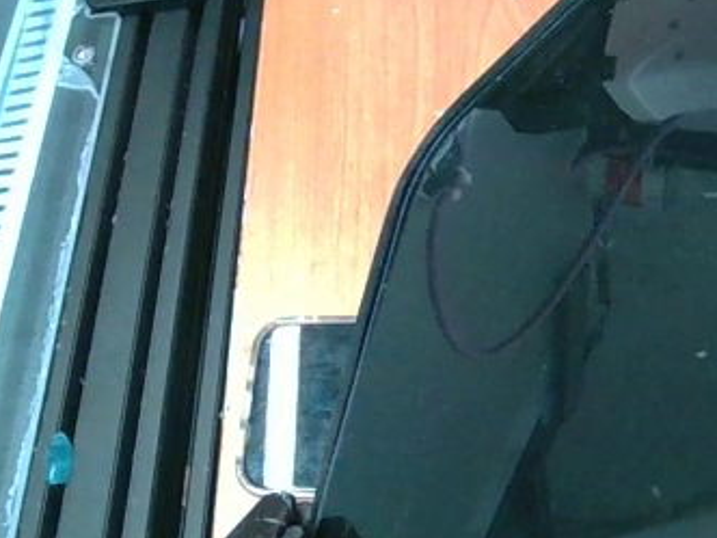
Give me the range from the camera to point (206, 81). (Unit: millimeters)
442 millimeters.
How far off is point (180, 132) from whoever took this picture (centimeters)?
44 centimeters.
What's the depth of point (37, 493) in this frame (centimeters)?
36 centimeters.
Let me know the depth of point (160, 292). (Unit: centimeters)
39 centimeters.
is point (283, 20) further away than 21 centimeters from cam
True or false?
True.
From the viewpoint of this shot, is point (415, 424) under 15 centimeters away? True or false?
True.
